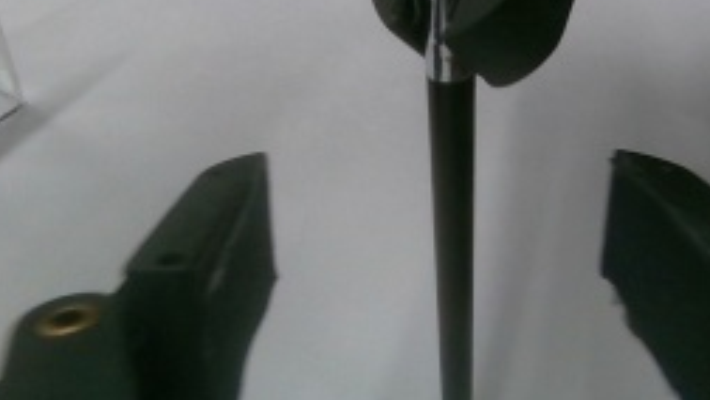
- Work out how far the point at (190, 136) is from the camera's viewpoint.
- Maybe 10.6 in.
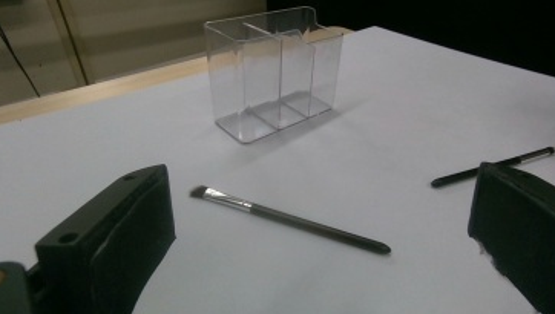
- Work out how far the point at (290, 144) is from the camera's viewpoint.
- Maybe 12.7 in.
